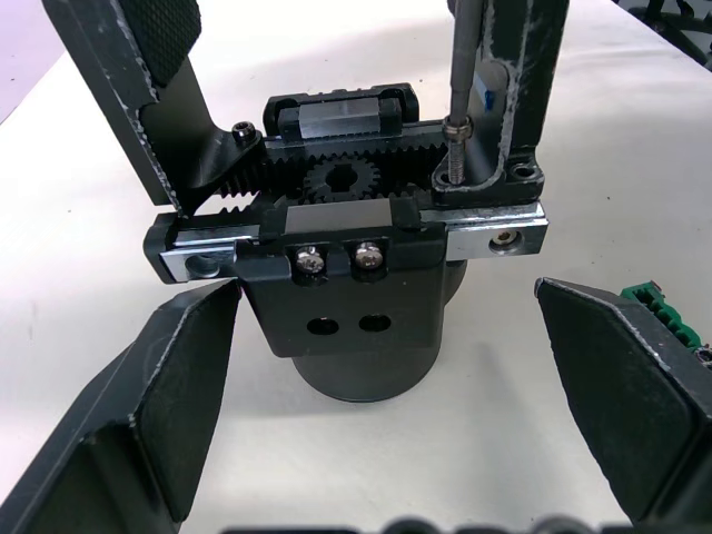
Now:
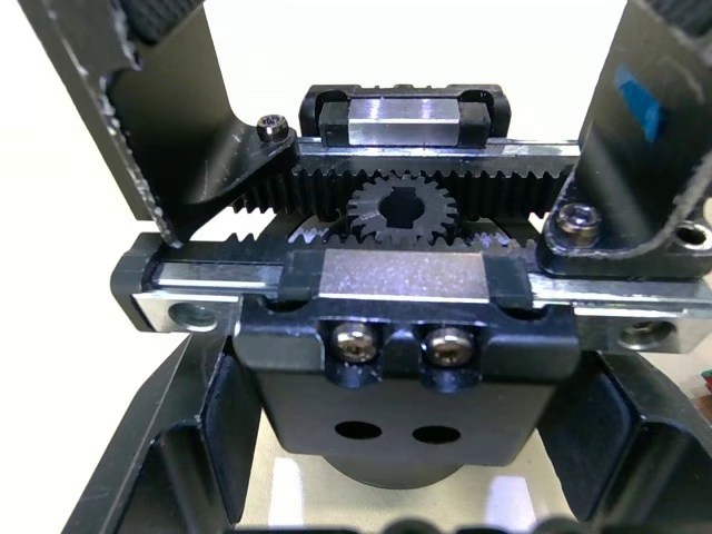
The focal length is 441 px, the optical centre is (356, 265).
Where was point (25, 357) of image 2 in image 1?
[72, 318]
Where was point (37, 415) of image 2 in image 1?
[87, 359]
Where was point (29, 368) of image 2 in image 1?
[77, 326]
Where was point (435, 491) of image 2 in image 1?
[397, 403]
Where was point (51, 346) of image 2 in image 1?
[93, 309]
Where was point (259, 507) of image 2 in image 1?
[263, 419]
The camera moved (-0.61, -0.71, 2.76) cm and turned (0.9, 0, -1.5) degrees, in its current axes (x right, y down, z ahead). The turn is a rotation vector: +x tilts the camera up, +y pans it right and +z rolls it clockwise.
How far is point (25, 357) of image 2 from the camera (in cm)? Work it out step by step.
Match in image 1: (72, 318)
Lens distortion: small
Corrected for the turn = (72, 318) rotated by (-0.9, 0, 1.5) degrees = (70, 318)
Parallax in x = 70 − 25 = 45 px
Pixels from centre = 70 − 356 = -286 px
Depth = (focal length × move right − pixels from centre × move ahead) ÷ parallax = (441 × (-0.61) − (-286) × 2.76) ÷ 45 = (-269.01 − (-789.36)) ÷ 45 = 520.35 ÷ 45 = 11.6 cm
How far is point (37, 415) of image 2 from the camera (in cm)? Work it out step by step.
Match in image 1: (87, 359)
Lens distortion: small
Corrected for the turn = (87, 359) rotated by (-0.9, 0, 1.5) degrees = (84, 359)
Parallax in y = 359 − 415 = -56 px
Pixels from centre = 359 − 265 = 94 px
Depth = (focal length × move down − pixels from centre × move ahead) ÷ parallax = (441 × (-0.71) − 94 × 2.76) ÷ (-56) = (-313.11 − 259.44) ÷ (-56) = -572.55 ÷ (-56) = 10.2 cm
